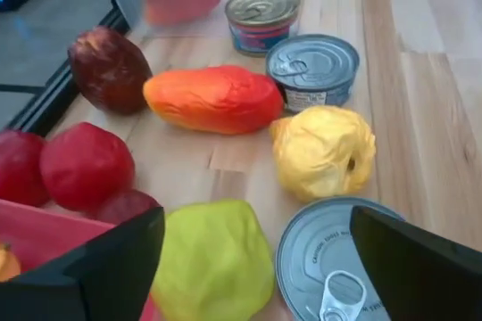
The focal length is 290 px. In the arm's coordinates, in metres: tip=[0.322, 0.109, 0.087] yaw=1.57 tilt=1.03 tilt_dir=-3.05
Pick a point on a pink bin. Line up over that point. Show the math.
Pink bin: at (47, 233)
Spot straight below the gripper: (273, 263)
Offset right in the image ≈ -0.146 m
Offset up in the image ≈ 0.029 m
Image right, in the arm's axes = (cos(yaw), sin(yaw)) = (cos(1.57), sin(1.57)) = (0.001, 1.000)
Image up, in the arm's axes = (-sin(yaw), cos(yaw)) = (-1.000, 0.001)
Move = offset right * image right + offset up * image up = -0.146 * (0.001, 1.000) + 0.029 * (-1.000, 0.001) = (-0.029, -0.146) m
Goal = tip + move = (0.322, 0.109) + (-0.029, -0.146) = (0.293, -0.037) m
Distance to move = sqrt((-0.029)^2 + (-0.146)^2) = 0.149 m
Lined up before moving (within 0.02 m)? 0.149 >= 0.02, so no
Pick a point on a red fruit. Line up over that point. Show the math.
Red fruit: at (87, 160)
Spot straight below the gripper: (273, 263)
Offset right in the image ≈ -0.124 m
Offset up in the image ≈ 0.075 m
Image right, in the arm's axes = (cos(yaw), sin(yaw)) = (cos(1.57), sin(1.57)) = (0.001, 1.000)
Image up, in the arm's axes = (-sin(yaw), cos(yaw)) = (-1.000, 0.001)
Move = offset right * image right + offset up * image up = -0.124 * (0.001, 1.000) + 0.075 * (-1.000, 0.001) = (-0.075, -0.124) m
Goal = tip + move = (0.322, 0.109) + (-0.075, -0.124) = (0.247, -0.015) m
Distance to move = sqrt((-0.075)^2 + (-0.124)^2) = 0.145 m
Lined up before moving (within 0.02 m)? 0.145 >= 0.02, so no
